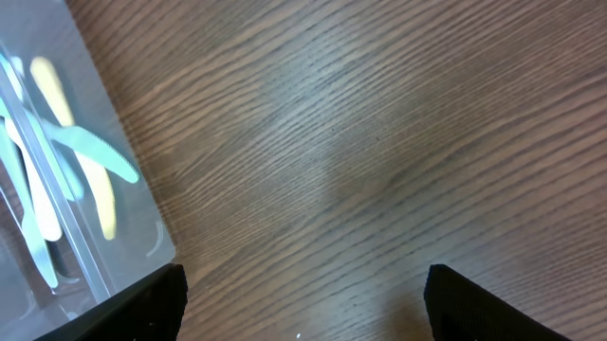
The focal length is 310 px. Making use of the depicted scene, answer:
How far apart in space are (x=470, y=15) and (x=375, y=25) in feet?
0.220

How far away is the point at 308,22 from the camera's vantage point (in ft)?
0.783

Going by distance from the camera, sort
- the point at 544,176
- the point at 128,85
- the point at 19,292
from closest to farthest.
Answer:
1. the point at 544,176
2. the point at 128,85
3. the point at 19,292

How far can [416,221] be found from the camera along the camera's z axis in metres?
0.247

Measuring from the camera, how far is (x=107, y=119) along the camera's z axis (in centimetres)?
28.1

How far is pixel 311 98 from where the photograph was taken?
24.8cm

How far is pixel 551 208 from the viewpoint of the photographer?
0.747 ft

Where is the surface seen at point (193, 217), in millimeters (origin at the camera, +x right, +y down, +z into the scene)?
(-98, 44, 283)

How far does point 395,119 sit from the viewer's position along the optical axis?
0.781 feet

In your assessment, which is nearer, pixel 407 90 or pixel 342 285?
pixel 407 90

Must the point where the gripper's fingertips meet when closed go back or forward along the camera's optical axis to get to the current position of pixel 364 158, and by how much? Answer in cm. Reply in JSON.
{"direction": "forward", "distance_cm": 15.2}

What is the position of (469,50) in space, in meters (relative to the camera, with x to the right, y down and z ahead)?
(0.123, -0.086, 0.222)

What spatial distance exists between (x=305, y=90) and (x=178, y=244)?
0.186 metres

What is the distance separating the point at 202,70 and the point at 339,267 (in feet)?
0.673

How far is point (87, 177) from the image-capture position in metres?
0.280

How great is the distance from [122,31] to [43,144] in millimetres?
126

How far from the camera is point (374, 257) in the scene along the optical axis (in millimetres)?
258

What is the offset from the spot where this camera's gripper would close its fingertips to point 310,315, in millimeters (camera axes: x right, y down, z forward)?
(9, 98, 182)

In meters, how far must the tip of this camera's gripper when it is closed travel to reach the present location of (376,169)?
0.167

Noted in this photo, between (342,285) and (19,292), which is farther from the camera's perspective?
(19,292)

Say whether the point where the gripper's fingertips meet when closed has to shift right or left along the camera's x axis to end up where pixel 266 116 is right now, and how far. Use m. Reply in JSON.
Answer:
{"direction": "left", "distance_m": 0.028}

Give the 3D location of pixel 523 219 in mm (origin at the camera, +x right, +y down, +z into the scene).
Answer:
(170, 38, 232)

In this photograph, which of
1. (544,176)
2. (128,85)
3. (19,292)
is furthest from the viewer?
(19,292)

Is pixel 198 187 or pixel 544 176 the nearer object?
pixel 544 176

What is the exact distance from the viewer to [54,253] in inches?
12.39

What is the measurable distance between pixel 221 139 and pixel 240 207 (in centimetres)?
6.2

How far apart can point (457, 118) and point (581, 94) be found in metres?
0.082
